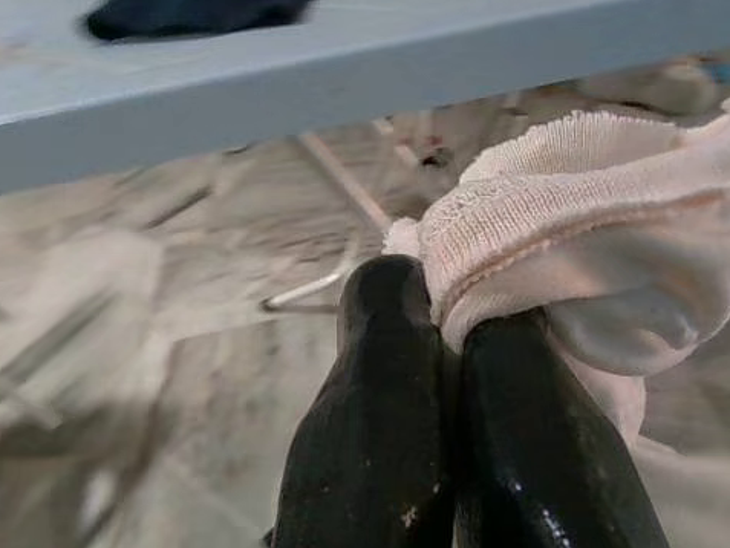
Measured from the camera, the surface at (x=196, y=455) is 41.0 in away.
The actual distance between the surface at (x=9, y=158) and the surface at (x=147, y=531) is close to 30.3 in.
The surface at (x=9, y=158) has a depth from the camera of 13.6 in.
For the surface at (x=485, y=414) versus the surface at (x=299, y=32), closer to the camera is the surface at (x=485, y=414).
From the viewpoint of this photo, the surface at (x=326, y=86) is 13.1 in away.
